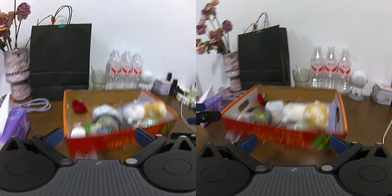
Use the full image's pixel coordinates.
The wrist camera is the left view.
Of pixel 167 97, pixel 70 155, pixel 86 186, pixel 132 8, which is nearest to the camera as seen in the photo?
pixel 86 186

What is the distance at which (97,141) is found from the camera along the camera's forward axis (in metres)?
0.221

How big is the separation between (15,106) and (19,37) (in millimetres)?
345

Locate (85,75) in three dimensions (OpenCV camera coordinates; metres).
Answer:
(-0.051, -0.093, 0.459)

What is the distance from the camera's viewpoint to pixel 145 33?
1.722 ft

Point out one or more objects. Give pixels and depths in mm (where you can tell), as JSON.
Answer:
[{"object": "red rose", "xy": [79, 106], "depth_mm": 368}, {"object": "coiled lilac cable", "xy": [37, 103]}, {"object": "tall black paper bag", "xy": [60, 60], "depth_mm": 414}, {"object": "brown wooden table", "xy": [46, 119], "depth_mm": 351}, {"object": "purple tissue pack", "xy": [11, 125], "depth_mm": 201}]

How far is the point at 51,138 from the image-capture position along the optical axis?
0.106 m

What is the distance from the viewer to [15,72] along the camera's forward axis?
0.373 meters

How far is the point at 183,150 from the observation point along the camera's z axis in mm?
56

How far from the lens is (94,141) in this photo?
0.218 metres

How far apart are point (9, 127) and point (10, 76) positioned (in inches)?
11.73

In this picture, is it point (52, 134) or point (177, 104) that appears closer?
point (52, 134)

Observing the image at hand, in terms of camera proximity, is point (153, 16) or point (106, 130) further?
point (153, 16)

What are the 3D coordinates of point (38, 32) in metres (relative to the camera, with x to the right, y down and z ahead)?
(-0.233, -0.258, 0.345)

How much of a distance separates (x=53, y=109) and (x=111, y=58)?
0.362m

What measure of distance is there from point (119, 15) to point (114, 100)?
1.432 feet

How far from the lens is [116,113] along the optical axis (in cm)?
33.4

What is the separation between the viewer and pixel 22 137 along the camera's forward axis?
0.781ft
